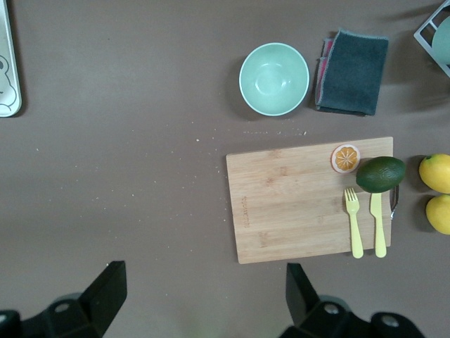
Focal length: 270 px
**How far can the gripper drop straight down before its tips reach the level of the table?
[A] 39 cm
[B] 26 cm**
[A] 39 cm

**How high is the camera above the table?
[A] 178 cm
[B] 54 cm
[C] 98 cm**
[B] 54 cm

